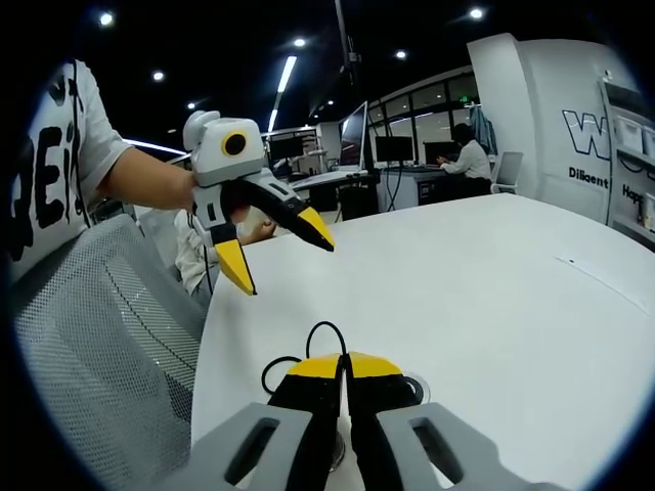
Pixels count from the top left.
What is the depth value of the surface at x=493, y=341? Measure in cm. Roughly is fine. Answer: 16 cm.
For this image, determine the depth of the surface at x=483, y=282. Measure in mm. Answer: 244 mm.
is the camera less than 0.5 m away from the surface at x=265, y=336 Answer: Yes.
